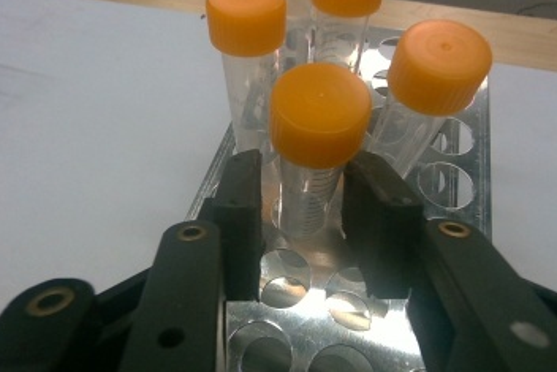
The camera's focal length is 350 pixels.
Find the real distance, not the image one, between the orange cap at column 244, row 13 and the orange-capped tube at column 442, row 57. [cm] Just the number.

5

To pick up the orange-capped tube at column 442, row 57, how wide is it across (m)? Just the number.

0.02

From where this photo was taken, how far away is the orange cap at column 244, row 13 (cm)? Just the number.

8

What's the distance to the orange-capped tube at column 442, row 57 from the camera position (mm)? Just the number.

75

